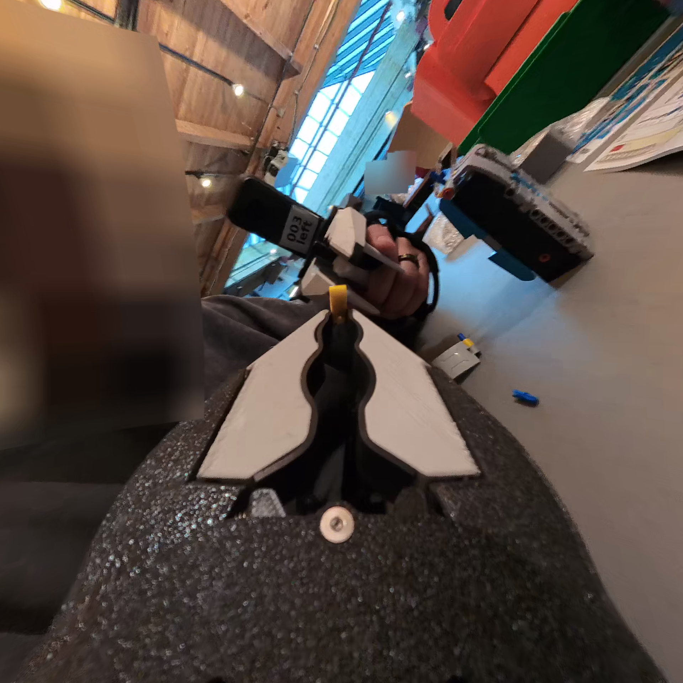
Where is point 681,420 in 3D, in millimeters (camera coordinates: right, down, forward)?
(129, 30, 109)

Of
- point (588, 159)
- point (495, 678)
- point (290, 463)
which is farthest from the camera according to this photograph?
point (588, 159)

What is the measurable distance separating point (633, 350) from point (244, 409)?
0.18 meters

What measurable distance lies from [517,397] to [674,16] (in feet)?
1.82

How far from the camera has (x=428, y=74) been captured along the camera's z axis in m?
0.62

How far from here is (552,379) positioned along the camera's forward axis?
0.557 ft

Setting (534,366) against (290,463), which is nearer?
(290,463)

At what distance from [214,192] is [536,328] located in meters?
5.64

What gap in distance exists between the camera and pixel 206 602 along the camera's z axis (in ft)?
0.14

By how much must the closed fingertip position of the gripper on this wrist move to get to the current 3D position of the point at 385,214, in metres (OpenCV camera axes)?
(0.037, -0.089, 0.083)

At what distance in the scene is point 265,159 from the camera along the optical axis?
4510 millimetres

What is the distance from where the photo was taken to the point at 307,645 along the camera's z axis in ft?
0.13

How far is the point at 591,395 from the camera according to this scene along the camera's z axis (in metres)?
0.14

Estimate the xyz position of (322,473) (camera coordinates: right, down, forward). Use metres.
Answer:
(-0.027, 0.187, 0.406)

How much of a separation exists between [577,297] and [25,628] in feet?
1.51

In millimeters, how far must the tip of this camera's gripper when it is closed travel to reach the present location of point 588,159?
360

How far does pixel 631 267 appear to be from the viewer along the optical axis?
0.17 m

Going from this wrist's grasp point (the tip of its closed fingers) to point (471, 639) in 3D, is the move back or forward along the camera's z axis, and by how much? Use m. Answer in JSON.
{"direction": "back", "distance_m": 0.113}

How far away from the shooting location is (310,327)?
4.59 inches

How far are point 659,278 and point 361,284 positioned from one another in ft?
0.59

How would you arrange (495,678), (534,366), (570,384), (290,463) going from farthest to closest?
(534,366) > (570,384) > (290,463) > (495,678)

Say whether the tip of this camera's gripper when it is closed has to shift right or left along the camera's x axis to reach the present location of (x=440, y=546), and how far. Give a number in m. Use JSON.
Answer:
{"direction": "right", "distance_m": 0.018}

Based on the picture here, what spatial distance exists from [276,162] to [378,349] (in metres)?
5.33

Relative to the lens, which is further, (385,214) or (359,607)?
(385,214)

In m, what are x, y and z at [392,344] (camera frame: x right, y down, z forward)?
(0.019, 0.001, 0.106)

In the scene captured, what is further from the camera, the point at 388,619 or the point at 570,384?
the point at 570,384

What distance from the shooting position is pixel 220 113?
387.2cm
